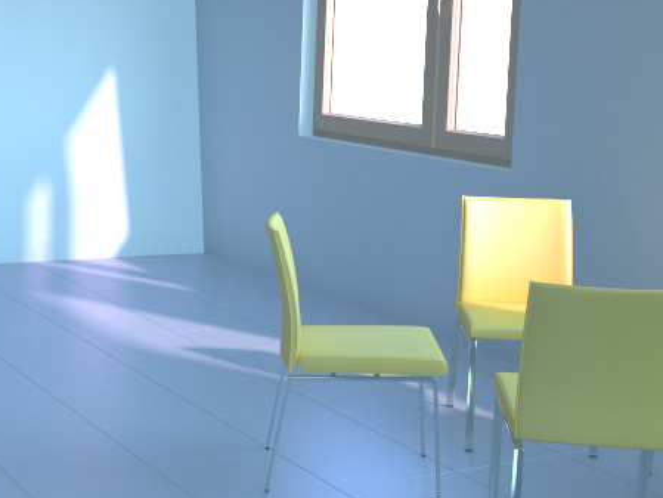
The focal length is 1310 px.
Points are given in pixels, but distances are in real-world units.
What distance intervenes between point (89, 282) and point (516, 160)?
221cm

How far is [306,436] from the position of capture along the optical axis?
4007mm

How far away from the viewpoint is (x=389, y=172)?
559cm

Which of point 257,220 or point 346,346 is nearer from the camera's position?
point 346,346

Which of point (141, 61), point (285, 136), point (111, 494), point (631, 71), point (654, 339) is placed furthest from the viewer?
point (141, 61)

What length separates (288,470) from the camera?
3699mm

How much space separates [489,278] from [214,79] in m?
2.94

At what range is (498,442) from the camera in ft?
11.2

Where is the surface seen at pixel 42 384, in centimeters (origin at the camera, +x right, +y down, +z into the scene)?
(-98, 46, 438)

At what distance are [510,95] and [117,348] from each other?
1760 mm

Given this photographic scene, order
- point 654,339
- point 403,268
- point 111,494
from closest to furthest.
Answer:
point 654,339 → point 111,494 → point 403,268

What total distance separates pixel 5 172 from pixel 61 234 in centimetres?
44

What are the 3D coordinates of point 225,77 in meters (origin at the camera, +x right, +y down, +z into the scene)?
(-0.55, -0.89, 6.73)

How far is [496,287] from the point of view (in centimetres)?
429

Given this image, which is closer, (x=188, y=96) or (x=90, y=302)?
(x=90, y=302)

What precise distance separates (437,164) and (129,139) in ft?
6.84

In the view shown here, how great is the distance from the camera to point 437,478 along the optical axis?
3.53 meters

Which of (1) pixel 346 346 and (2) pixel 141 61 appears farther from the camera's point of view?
(2) pixel 141 61

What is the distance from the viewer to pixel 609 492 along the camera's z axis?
3.69 metres

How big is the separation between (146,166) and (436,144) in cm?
199

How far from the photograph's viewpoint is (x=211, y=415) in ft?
13.6

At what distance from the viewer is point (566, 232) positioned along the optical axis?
4285 millimetres

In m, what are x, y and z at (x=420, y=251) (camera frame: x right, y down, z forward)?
(0.36, 0.01, 5.45)
